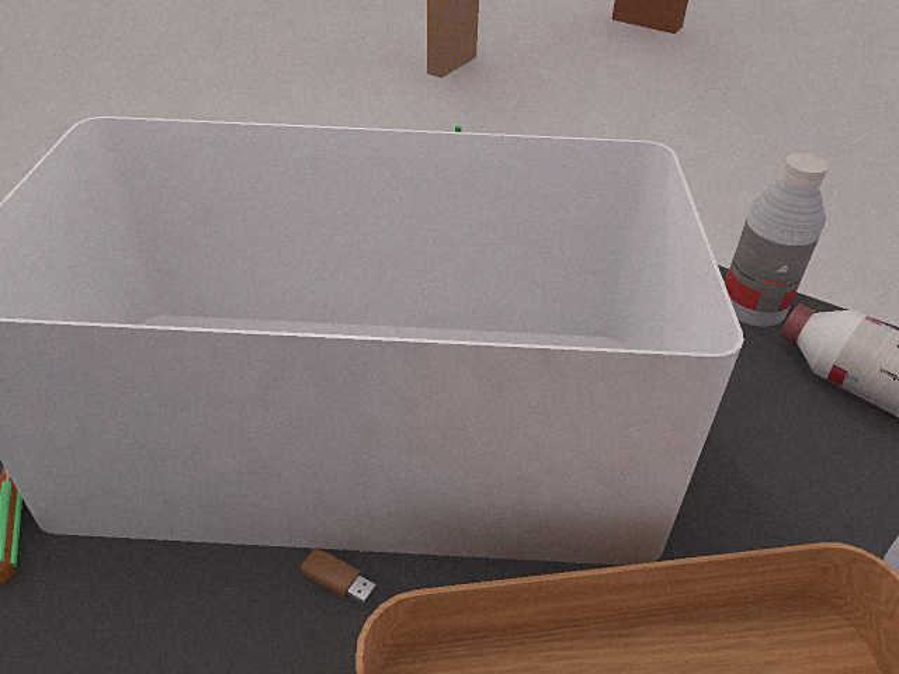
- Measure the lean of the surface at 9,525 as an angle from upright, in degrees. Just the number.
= 40
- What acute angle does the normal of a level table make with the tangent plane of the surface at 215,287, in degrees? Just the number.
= 0
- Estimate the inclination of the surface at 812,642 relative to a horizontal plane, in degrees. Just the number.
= 0
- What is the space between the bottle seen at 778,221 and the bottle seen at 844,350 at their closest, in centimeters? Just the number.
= 1.7
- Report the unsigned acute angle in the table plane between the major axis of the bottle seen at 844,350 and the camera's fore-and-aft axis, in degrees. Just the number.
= 47
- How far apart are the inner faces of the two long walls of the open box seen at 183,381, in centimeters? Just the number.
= 20.7
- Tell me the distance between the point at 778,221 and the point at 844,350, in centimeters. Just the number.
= 10.7
